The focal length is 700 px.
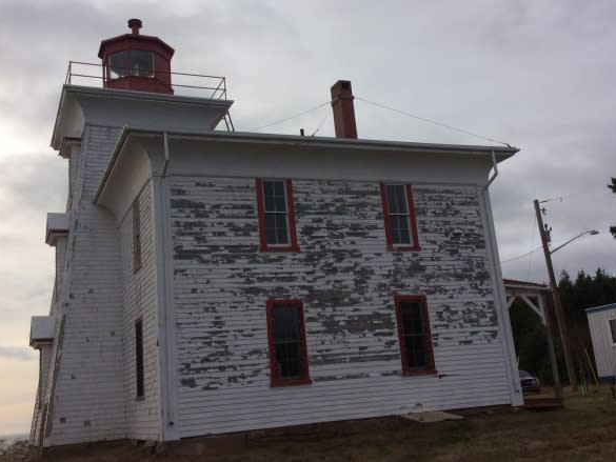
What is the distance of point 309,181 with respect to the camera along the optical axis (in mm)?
17922

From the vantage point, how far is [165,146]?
51.6ft

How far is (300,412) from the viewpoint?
16.0 metres

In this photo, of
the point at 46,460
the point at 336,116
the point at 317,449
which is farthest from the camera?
the point at 336,116

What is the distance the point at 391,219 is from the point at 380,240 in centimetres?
73

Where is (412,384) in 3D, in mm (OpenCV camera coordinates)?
(2580, 3804, 17272)

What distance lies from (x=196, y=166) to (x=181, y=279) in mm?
2805

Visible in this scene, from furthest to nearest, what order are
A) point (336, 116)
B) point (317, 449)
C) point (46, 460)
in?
point (336, 116), point (46, 460), point (317, 449)

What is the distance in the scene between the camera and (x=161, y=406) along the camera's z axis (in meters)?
15.0

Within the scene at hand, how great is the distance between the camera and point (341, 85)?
21.2 m

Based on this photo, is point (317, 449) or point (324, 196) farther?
point (324, 196)

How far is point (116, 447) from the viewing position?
57.8 ft

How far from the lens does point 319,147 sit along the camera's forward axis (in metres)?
17.8

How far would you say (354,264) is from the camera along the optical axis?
17.7 metres

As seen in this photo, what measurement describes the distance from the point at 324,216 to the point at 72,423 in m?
8.59

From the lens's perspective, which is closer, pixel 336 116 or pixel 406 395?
pixel 406 395

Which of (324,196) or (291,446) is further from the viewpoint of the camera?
(324,196)

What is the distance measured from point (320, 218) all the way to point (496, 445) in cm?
695

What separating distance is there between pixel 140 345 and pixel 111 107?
313 inches

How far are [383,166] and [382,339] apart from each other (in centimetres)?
464

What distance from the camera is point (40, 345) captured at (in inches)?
813

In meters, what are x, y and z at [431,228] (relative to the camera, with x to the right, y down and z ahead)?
(3.33, -0.06, 18.87)

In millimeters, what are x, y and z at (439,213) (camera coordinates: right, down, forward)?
(3602, -490, 19102)
